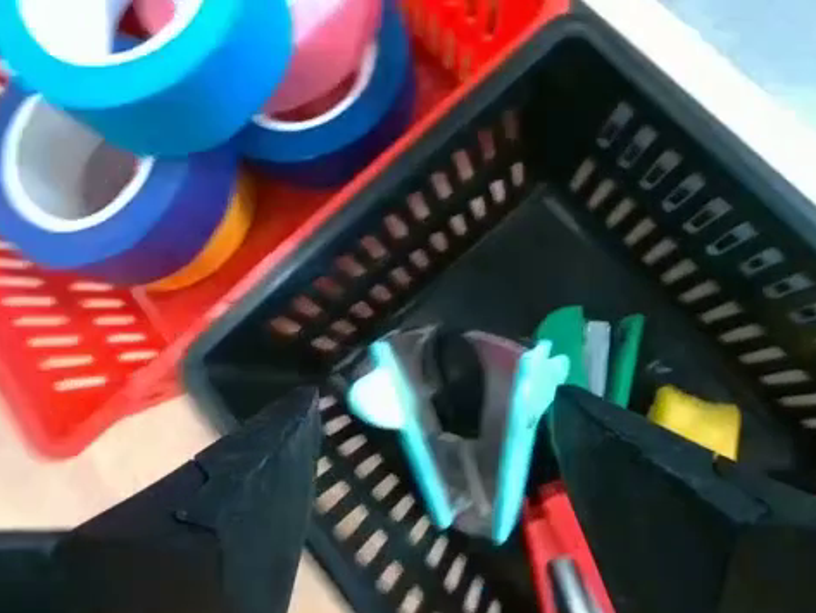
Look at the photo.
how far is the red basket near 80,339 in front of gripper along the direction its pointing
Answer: The red basket near 80,339 is 1.8 in ahead.
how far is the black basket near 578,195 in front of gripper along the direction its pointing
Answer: The black basket near 578,195 is 2.3 in ahead.
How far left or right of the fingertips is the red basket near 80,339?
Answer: Looks like 3.8 in left.
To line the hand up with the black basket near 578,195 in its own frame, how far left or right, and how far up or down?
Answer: Go 1.6 in right and 1.2 in up.
